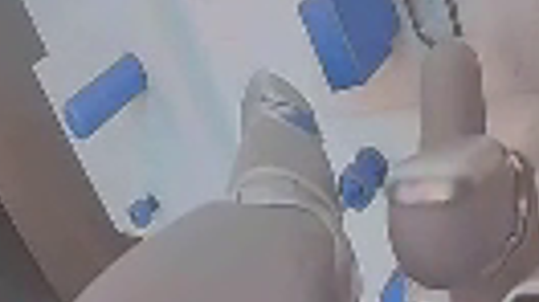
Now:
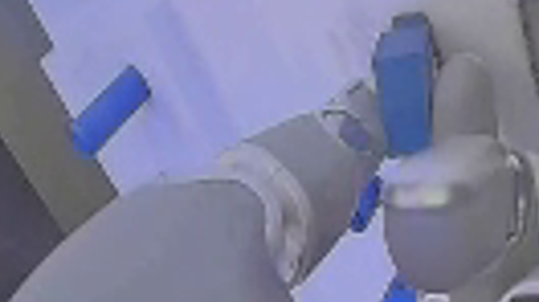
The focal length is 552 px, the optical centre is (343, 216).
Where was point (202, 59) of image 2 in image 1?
[202, 41]
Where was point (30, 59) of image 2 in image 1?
[21, 72]
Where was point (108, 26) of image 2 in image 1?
[105, 10]
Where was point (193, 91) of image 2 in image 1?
[191, 73]
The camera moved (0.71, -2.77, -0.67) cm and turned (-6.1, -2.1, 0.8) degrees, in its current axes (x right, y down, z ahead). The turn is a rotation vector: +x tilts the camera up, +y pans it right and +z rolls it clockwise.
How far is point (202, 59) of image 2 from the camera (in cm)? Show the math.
In image 1: (202, 41)
Lens distortion: too large to triangulate
Estimated depth ~ 21.7 cm
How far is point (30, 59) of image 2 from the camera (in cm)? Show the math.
In image 1: (21, 72)
Lens distortion: too large to triangulate
Estimated depth ~ 38.6 cm
